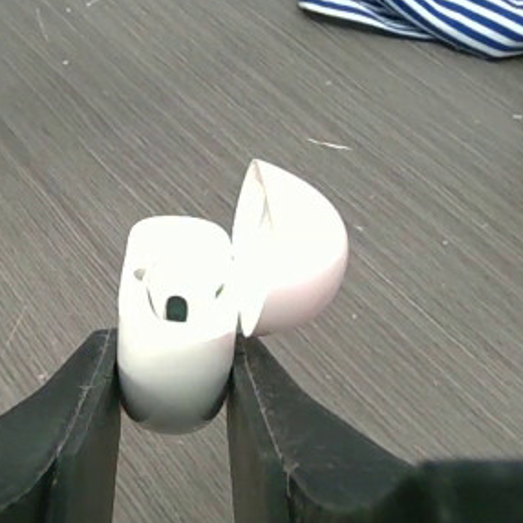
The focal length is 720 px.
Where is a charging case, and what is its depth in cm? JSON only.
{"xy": [200, 286], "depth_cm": 12.3}
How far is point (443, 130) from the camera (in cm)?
40.5
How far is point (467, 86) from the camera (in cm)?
43.4
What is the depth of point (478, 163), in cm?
39.0
